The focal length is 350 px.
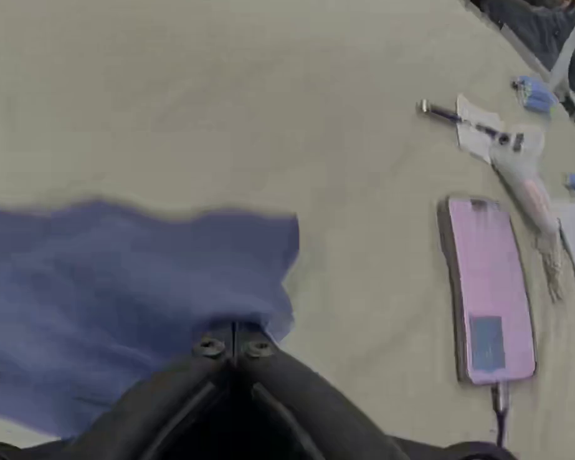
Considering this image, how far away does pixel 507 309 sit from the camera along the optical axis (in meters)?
0.255

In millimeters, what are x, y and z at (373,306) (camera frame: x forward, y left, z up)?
(240, -59, -53)

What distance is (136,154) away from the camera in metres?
0.259

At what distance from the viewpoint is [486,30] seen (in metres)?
0.635

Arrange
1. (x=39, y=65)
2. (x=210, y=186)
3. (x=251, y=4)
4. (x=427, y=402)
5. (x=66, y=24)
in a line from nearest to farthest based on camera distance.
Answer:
(x=427, y=402) < (x=210, y=186) < (x=39, y=65) < (x=66, y=24) < (x=251, y=4)

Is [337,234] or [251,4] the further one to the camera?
[251,4]

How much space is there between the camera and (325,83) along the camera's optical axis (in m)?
0.364

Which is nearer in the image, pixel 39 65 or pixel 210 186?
pixel 210 186

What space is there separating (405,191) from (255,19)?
1.031ft

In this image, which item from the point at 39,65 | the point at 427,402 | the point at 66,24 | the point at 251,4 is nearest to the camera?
the point at 427,402

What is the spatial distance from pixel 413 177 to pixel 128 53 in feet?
1.075

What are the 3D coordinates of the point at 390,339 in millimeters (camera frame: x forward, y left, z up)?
(230, -70, -74)

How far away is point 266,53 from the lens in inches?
14.81

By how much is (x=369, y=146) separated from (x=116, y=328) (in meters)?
0.263

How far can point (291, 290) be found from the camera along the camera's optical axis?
233mm

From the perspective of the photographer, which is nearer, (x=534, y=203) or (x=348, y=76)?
(x=534, y=203)

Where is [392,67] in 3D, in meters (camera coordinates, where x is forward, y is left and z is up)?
(0.418, -0.142, 0.203)

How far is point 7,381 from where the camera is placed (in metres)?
0.140

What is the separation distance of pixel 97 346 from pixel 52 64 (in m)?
0.321

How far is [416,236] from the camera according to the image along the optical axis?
11.00 inches

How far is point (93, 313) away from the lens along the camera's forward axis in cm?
16.2

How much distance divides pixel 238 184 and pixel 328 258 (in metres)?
0.087

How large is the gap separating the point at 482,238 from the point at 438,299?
7.9 cm
